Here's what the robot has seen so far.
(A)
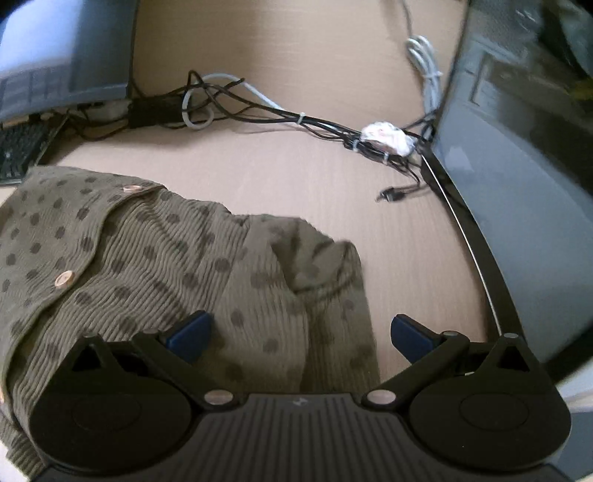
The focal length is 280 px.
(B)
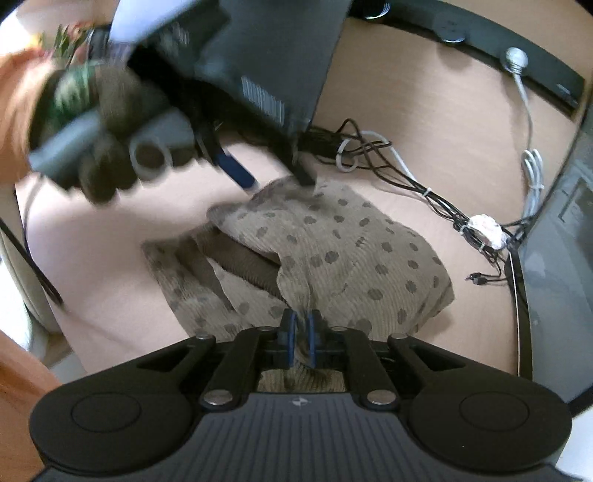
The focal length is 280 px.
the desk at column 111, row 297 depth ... 20 centimeters
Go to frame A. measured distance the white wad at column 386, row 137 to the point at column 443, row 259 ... 20 centimeters
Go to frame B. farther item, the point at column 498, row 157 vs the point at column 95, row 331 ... the point at column 498, row 157
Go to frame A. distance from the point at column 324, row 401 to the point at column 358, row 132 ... 41 centimeters
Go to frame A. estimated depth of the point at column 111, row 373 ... 5 centimeters
